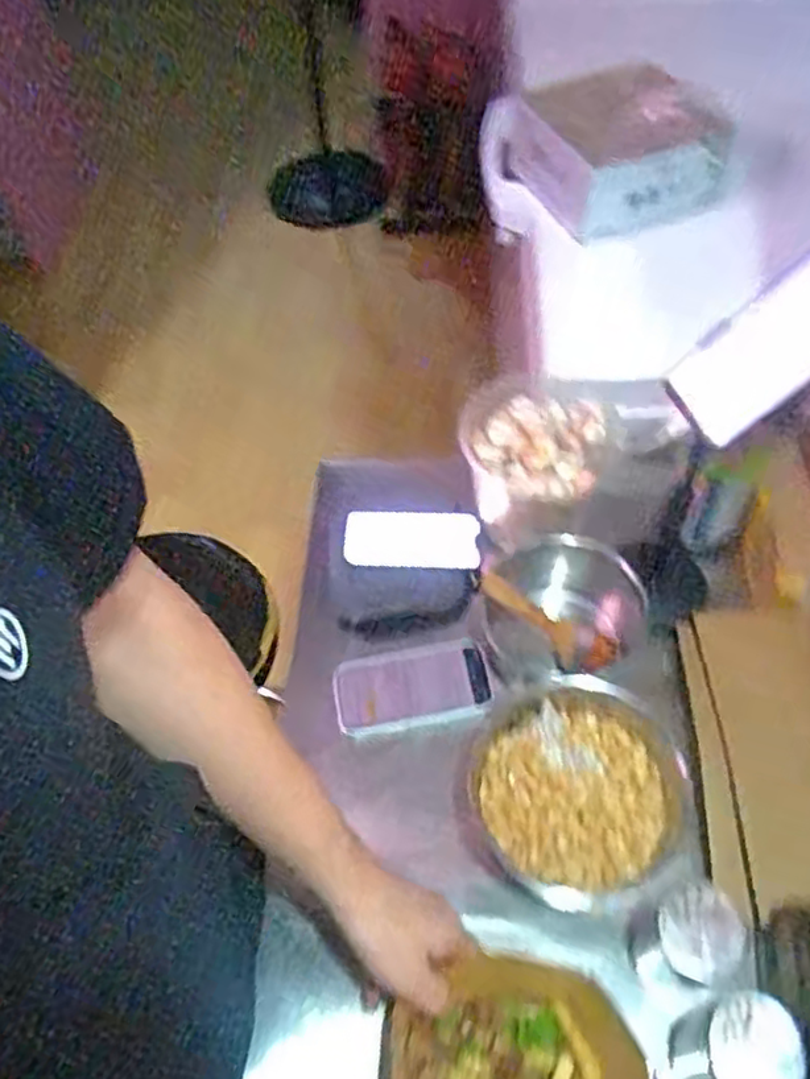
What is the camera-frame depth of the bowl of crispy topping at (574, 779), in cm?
71.2
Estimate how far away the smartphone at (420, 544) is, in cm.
90.1
